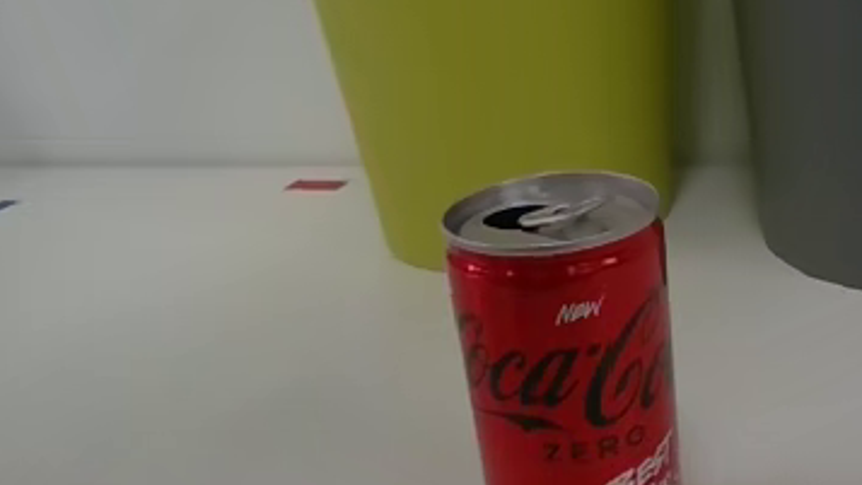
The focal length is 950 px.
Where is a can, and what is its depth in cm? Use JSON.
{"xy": [561, 312], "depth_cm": 20.5}
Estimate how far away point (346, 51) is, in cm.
43.8
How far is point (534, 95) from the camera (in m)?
0.421
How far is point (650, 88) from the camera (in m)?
0.458
